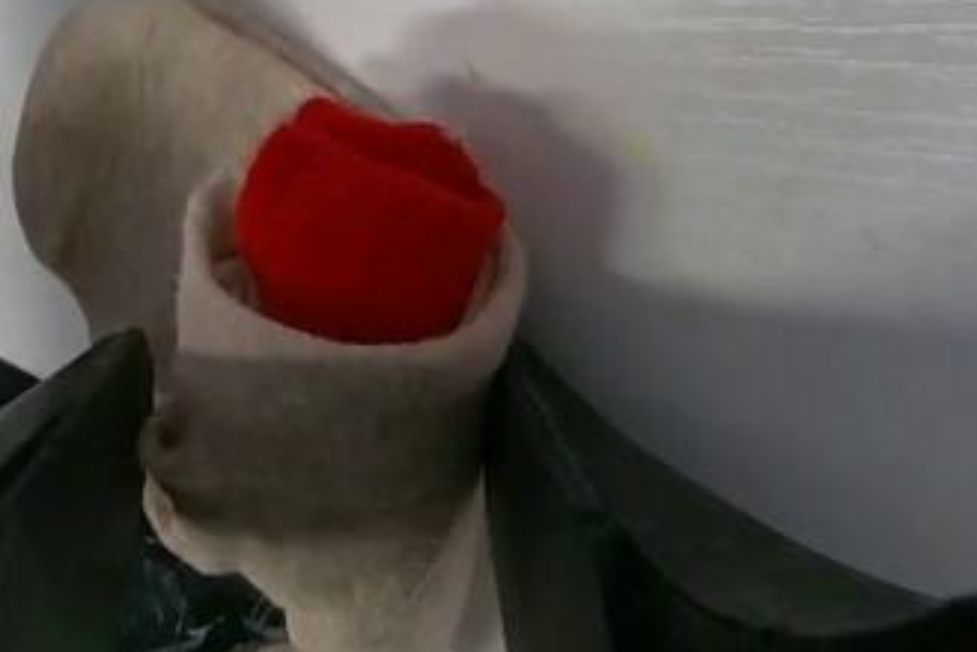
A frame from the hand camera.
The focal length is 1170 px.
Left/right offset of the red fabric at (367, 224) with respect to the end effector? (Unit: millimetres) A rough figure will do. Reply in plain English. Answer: That's 7 mm to the right.
